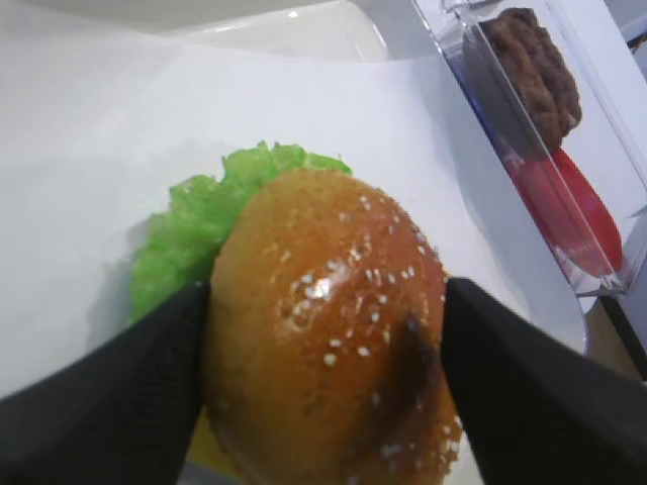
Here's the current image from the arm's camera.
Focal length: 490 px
Question: What's the camera's distance to the seeded bun at (327, 393)? Give it in inches.
Answer: 3.8 inches

